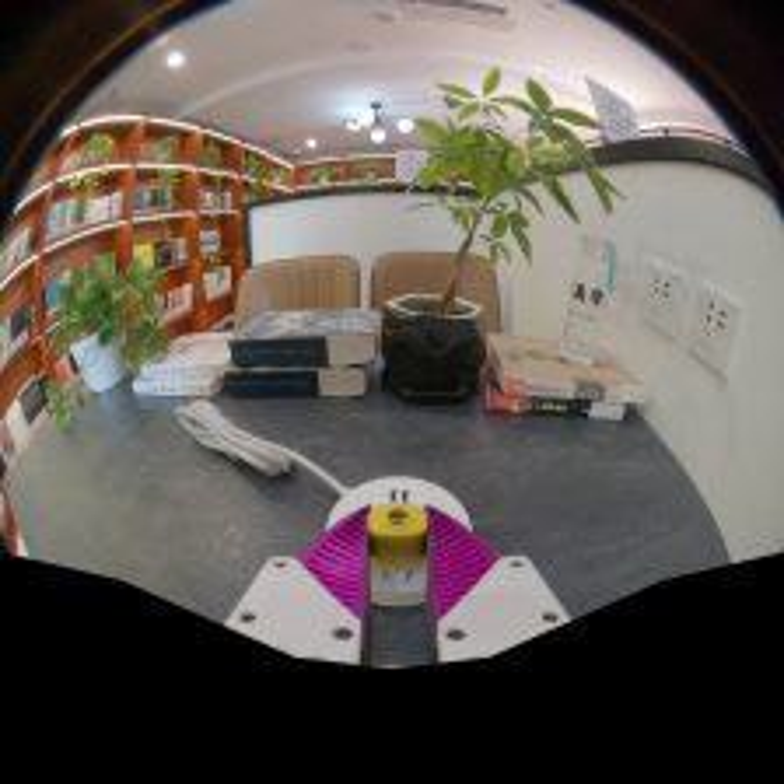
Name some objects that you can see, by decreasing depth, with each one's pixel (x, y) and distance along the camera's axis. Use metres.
green potted plant: [323, 176], 3.729 m
green potted plant: [369, 173], 3.658 m
brown chair: [393, 274], 0.871 m
brown chair: [313, 281], 0.851 m
book: [194, 355], 0.429 m
book: [145, 386], 0.409 m
book: [260, 383], 0.395 m
book: [523, 365], 0.373 m
book: [327, 337], 0.373 m
black plant pot: [432, 355], 0.344 m
clear plastic bottle: [593, 271], 0.327 m
white coiled cable: [204, 421], 0.287 m

